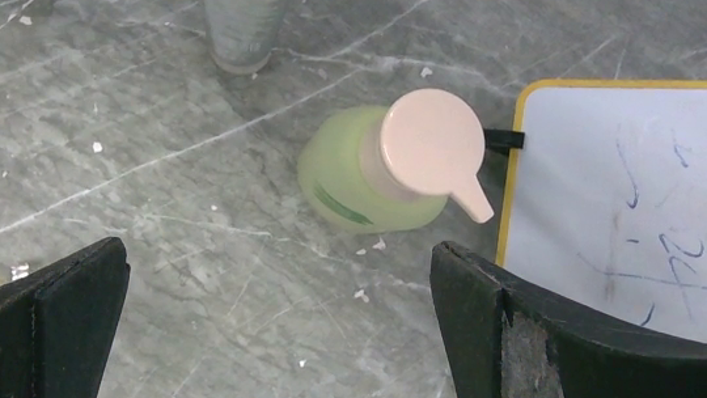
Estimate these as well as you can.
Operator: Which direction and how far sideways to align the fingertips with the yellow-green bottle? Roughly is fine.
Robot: Right by 4 centimeters.
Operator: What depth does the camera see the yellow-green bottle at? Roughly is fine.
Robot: 24 centimeters.
